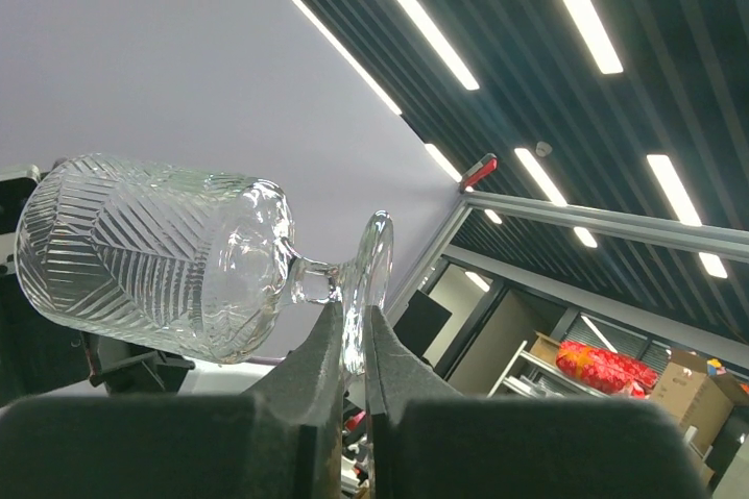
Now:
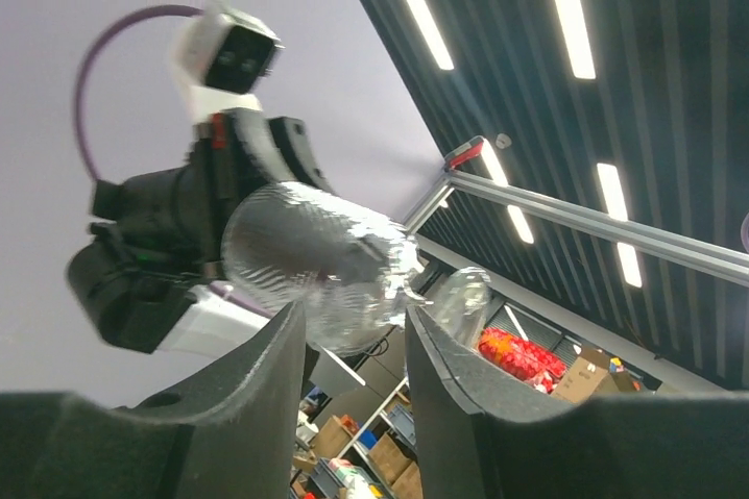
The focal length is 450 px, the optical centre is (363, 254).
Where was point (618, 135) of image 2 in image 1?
[663, 127]
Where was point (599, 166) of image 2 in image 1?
[649, 159]
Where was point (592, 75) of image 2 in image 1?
[619, 69]
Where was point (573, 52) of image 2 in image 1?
[594, 49]
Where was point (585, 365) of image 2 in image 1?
[679, 370]
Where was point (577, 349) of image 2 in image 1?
[668, 354]
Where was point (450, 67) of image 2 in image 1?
[475, 86]
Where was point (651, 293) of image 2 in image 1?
[741, 283]
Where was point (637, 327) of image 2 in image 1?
[735, 323]
